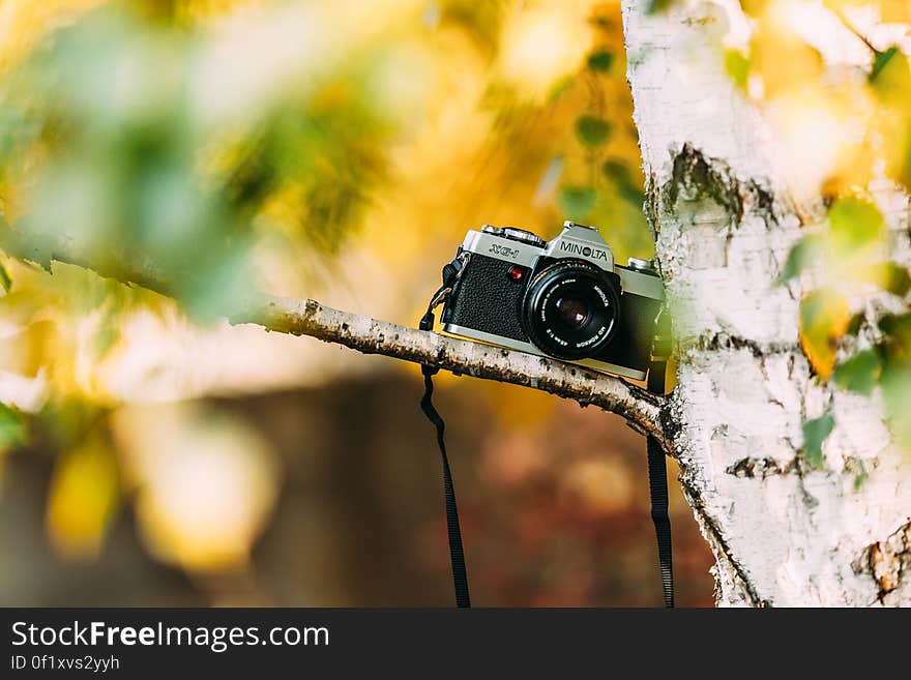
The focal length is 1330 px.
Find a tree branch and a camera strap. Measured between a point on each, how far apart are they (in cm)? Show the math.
Tree branch: pixel (460, 356), depth ~ 77.1 cm
Camera strap: pixel (441, 445), depth ~ 82.5 cm
Gap in the image plane ~ 5.7 cm
Depth gap = 82.5 - 77.1 = 5.4 cm
Total distance = sqrt(gap in the image plane**2 + depth gap**2) = sqrt(5.7**2 + 5.4**2) = 7.9 cm
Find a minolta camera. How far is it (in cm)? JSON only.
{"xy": [555, 298], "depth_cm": 80.5}
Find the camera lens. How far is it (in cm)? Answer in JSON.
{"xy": [571, 309], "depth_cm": 80.7}
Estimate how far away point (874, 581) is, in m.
0.719
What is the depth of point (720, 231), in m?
0.735
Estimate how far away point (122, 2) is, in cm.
61.2
